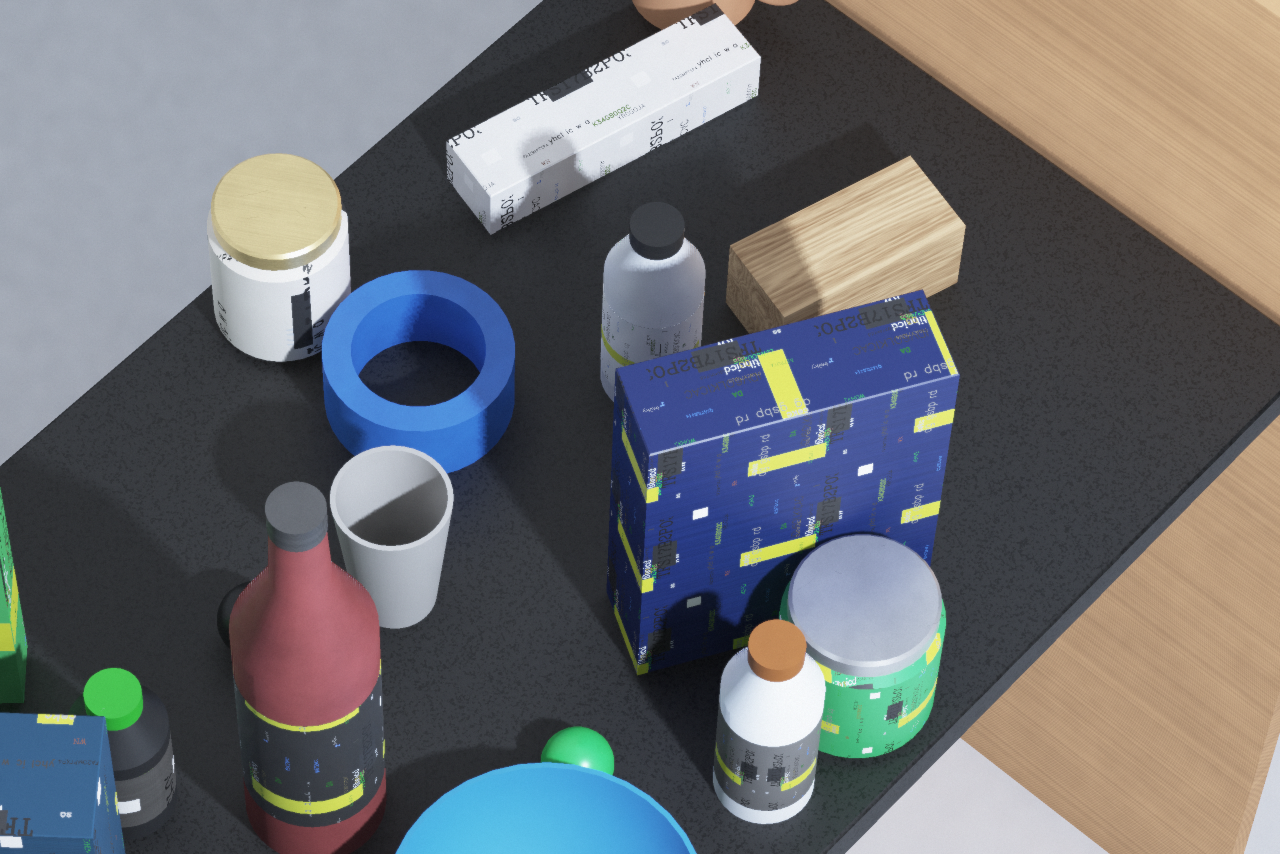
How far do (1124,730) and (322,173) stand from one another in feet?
3.041

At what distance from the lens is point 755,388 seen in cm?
237.6

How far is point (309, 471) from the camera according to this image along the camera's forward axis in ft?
8.563

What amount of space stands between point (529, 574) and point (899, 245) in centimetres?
28.5

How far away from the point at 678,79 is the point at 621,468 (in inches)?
14.25

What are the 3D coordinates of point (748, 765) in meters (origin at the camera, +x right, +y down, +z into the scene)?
(0.057, 0.179, 2.447)

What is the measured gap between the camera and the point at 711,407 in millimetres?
2369

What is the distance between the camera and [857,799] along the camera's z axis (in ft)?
8.225

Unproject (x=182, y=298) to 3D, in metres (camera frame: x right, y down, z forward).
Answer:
(-0.361, -0.102, 3.657)

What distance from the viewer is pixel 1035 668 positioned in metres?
3.304

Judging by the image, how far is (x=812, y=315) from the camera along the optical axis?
262.2cm

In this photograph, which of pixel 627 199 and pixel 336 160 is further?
pixel 336 160

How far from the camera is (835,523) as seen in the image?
2473mm

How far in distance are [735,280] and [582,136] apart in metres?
0.130

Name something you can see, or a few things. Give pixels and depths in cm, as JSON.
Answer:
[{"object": "box", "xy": [602, 118], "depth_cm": 269.9}]

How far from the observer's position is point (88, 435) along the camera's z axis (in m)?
2.619

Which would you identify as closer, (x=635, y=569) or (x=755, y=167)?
(x=635, y=569)

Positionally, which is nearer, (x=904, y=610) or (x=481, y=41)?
(x=904, y=610)
